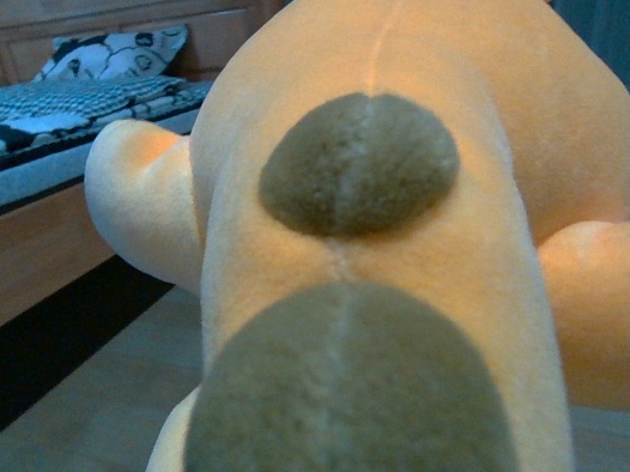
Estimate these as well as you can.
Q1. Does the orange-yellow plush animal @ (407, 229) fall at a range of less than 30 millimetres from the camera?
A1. No.

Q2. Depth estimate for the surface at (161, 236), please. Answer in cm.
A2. 12 centimetres.

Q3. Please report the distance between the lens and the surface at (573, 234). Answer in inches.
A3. 4 inches.

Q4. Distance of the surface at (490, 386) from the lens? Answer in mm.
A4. 63 millimetres.

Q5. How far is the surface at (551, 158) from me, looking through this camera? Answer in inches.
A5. 4 inches.

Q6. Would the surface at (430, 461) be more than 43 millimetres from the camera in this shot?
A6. Yes.

